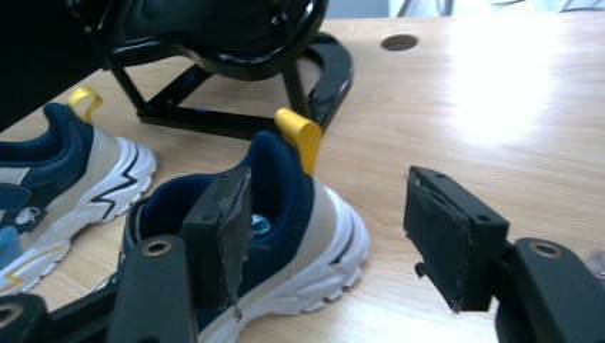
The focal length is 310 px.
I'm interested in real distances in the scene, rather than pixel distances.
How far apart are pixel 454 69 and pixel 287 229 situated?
30.8cm

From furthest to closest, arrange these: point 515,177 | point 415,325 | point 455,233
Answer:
point 515,177 → point 415,325 → point 455,233

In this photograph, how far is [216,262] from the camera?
72 millimetres

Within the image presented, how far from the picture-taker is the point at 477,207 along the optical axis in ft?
0.249

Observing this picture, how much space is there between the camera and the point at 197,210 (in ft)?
0.249

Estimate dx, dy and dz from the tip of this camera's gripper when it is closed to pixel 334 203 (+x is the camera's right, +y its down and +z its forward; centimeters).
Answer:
(1.2, 1.2, 8.7)

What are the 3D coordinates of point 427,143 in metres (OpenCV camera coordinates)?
(0.116, -0.026, 0.285)

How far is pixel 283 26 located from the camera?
0.233 metres

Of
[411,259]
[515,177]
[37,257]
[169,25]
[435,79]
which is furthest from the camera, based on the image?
[435,79]

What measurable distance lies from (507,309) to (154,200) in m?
0.162

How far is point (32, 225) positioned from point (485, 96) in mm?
429

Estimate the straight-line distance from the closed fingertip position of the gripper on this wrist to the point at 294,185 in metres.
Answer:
0.045

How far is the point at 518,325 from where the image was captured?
64mm

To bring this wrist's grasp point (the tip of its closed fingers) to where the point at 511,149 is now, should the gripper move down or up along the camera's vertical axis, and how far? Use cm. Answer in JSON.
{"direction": "up", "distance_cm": 2.7}

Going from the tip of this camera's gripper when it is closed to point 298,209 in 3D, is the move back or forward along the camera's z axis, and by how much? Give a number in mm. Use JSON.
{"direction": "forward", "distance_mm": 47}

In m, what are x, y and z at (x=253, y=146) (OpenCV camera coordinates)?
(-0.027, -0.015, 0.178)

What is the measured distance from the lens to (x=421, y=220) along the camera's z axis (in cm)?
9.4

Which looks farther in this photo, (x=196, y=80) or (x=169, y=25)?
(x=196, y=80)

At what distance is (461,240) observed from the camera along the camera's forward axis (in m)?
0.074

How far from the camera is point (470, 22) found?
16.65 inches

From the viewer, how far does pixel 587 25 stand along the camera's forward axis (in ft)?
1.184

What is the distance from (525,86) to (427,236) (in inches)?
12.15

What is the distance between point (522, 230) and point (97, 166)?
0.346 m

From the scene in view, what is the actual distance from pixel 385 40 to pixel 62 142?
15.81 inches

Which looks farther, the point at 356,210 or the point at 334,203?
the point at 356,210

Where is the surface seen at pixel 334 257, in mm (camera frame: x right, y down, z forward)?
(21, 53, 190)
